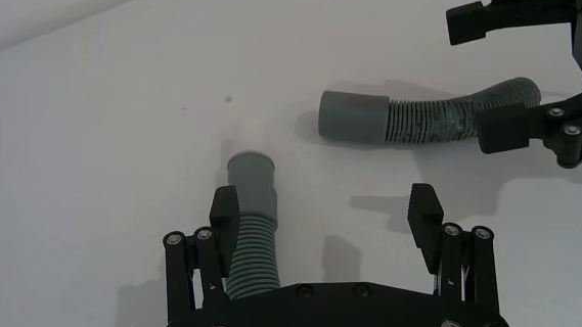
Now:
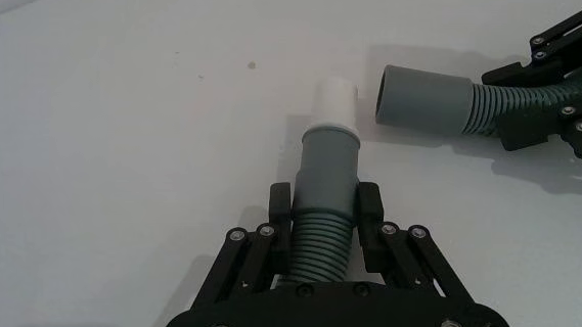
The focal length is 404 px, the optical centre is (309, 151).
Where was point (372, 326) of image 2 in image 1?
on the gripper
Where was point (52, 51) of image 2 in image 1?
[53, 85]
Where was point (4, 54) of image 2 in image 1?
[9, 87]
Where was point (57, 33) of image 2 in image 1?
[57, 69]
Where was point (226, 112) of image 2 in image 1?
[205, 140]
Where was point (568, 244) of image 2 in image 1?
hidden
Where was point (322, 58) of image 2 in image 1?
[288, 94]
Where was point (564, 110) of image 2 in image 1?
moved
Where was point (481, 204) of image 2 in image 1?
hidden
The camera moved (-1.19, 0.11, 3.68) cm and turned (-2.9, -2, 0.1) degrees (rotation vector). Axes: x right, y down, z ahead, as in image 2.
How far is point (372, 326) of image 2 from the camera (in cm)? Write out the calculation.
Match in image 1: it moves with the camera, so can't triangulate
Estimated depth ≈ 9.5 cm
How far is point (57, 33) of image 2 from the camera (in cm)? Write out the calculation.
Match in image 1: (57, 69)
Lens distortion: small
With the camera's turn undone = (57, 69) rotated by (2.9, 2, -0.1) degrees = (73, 50)
Parallax in y = 50 - 33 = 17 px
Pixels from centre = 50 - 151 = -101 px
Depth = (focal length * move down - pixels from centre * move ahead) / parallax = (404 * 0.11 - (-101) * 3.68) / 17 = (44.44 - (-371.68)) / 17 = 416.12 / 17 = 24.5 cm
